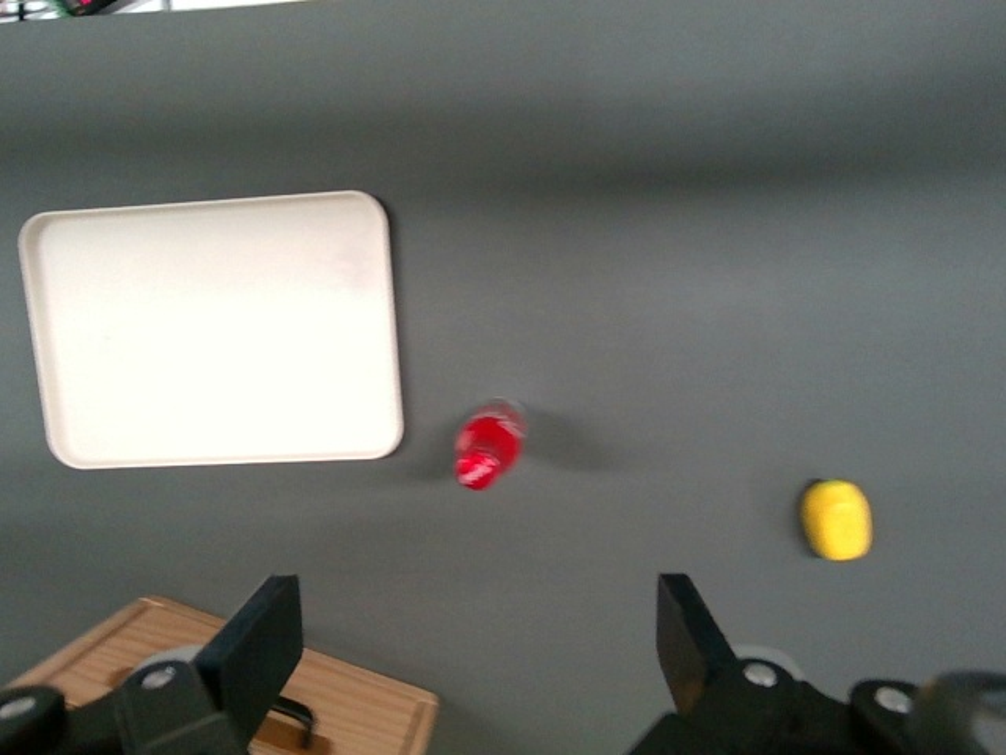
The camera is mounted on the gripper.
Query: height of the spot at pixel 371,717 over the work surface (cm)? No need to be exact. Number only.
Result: 7
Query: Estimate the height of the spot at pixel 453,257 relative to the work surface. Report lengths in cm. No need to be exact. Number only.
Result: 0
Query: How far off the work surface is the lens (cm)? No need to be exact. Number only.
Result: 60
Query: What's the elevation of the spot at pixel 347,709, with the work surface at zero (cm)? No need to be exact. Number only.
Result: 7
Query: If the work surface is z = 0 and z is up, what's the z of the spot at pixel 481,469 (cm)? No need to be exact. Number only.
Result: 18
